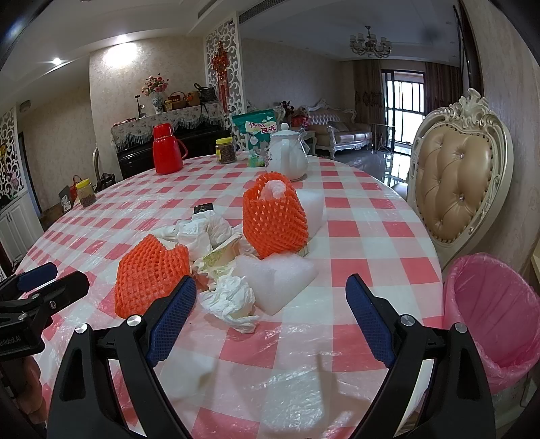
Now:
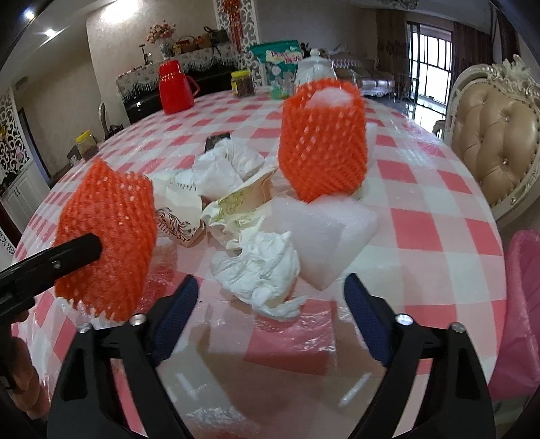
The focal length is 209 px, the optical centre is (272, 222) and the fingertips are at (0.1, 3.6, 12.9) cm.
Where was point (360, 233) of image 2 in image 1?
[296, 277]
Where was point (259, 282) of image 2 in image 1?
[226, 304]
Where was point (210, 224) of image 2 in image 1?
[198, 272]
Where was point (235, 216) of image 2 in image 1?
[214, 268]
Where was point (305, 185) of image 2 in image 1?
[261, 247]
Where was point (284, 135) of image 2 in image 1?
[244, 216]
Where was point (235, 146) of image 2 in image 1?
[214, 219]
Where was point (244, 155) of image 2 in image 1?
[219, 229]
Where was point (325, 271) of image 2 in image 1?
[271, 301]
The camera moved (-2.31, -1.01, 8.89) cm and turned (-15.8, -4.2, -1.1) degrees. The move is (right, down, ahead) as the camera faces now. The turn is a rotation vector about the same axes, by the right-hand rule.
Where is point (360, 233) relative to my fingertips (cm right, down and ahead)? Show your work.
In image 1: (296, 277)
Lens distortion: too large to triangulate
Depth by eye ≈ 15.7 cm
Right of the camera ≈ 7.2 cm
Down from the camera ≈ 0.8 cm
Offset = (right, down, depth) − fingertips = (7.2, 0.8, 15.7) − (0.1, 3.6, 12.9) = (7.1, -2.8, 2.8) cm
Between the fingers? no
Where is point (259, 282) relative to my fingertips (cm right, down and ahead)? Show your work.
In image 1: (226, 304)
Lens distortion: too large to triangulate
Depth by eye ≈ 11.2 cm
Right of the camera = (x − centre x) × depth / focal length = (259 − 272) × 11.2 / 209 = -0.7 cm
Down from the camera = (y − centre y) × depth / focal length = (282 − 222) × 11.2 / 209 = 3.2 cm
Offset = (right, down, depth) − fingertips = (-0.7, 3.2, 11.2) − (0.1, 3.6, 12.9) = (-0.8, -0.4, -1.7) cm
Between the fingers? yes
